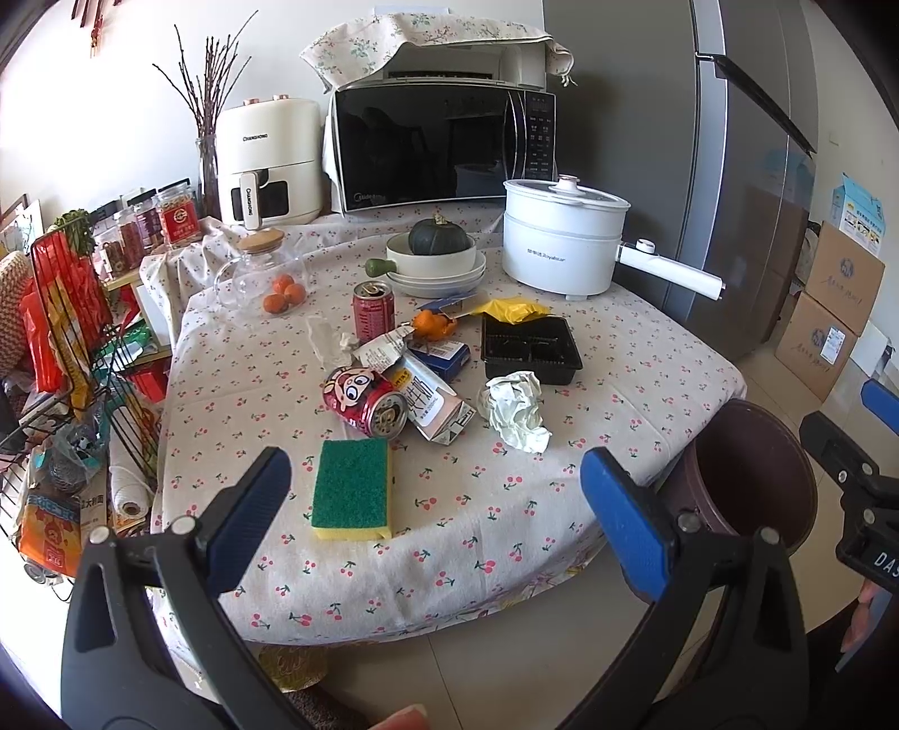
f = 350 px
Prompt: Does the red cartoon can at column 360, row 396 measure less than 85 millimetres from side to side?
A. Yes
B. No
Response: A

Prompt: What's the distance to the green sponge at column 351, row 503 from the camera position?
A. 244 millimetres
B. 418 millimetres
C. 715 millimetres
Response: A

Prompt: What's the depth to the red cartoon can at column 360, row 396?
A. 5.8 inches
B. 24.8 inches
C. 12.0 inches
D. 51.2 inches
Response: C

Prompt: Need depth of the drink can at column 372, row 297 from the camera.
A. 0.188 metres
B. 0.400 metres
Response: B

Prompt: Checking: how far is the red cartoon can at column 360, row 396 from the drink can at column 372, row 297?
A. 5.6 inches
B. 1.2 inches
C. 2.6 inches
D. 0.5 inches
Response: A

